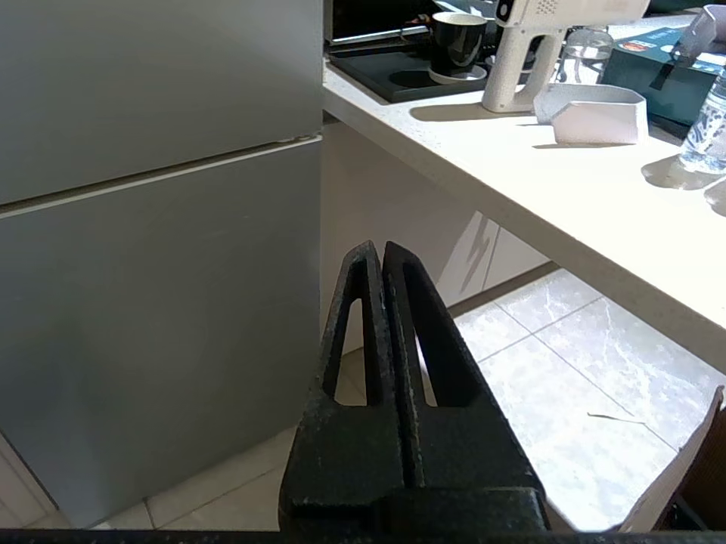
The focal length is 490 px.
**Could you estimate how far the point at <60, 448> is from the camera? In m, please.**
0.879 meters

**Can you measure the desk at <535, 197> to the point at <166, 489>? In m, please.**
1.034 meters

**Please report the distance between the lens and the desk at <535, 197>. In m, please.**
0.571 meters

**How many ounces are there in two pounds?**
32 ounces

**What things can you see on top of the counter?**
A dark cup, a white handled device, a pale open container, a dark teal box and clear bottles or jars

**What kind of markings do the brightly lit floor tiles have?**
Pale, marble-like veins

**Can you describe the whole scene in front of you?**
I'm looking at a kitchen-like area with a large grey panelled appliance on the left and a pale countertop on the right. On the counter are a dark cup, a white device with a handle, a pale open container and some clear bottles or jars. My black gripper fingers point over a tiled floor lit by bright light.

